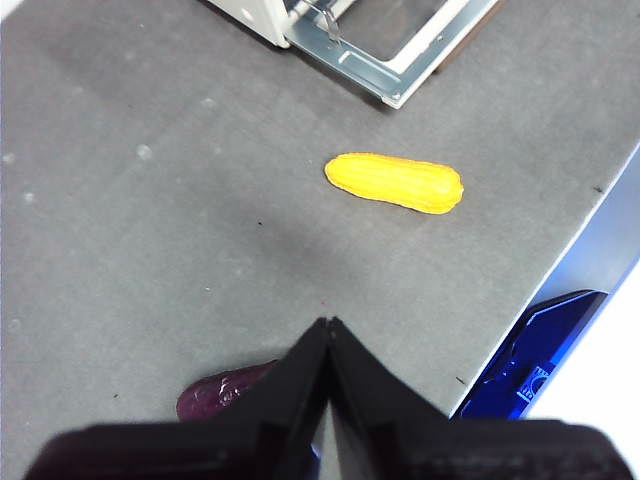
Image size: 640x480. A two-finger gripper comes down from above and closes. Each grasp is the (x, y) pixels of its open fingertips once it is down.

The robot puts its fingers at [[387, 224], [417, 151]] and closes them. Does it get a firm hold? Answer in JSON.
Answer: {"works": true}

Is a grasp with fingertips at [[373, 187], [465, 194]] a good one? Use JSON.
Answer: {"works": false, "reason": "finger_hits_object"}

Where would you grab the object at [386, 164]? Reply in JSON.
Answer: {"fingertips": [[385, 221], [414, 153]]}

